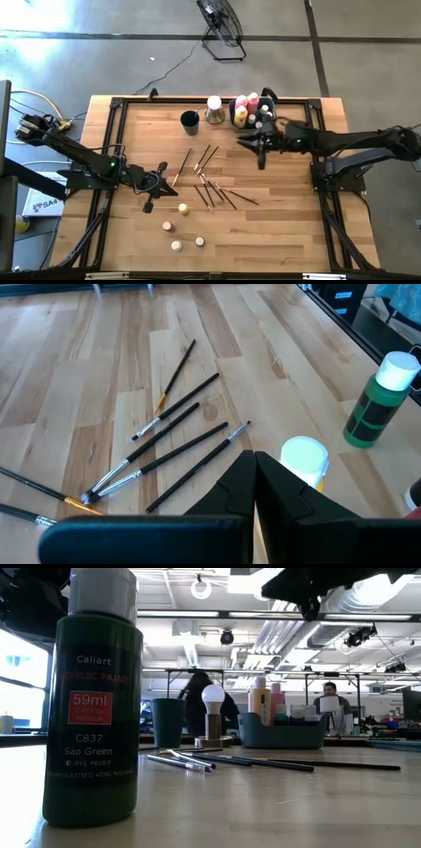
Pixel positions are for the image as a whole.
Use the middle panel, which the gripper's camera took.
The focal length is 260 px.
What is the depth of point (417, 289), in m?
1.841
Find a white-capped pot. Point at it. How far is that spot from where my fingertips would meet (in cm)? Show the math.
Where the fingertips would meet: pixel (254, 467), depth ≈ 11.0 cm
White-capped pot: pixel (303, 458), depth ≈ 14.4 cm
Forward = object depth - fingertip depth = 14.4 - 11.0 = 3.4 cm
Right of the fingertips ≈ 3.0 cm
Down from the fingertips ≈ 0.1 cm
Straight-line distance = sqrt(forward^2 + right^2 + down^2) = sqrt(3.4^2 + 3.0^2 + 0.1^2) = 4.5 cm
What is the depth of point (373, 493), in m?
0.236
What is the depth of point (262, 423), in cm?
29.2
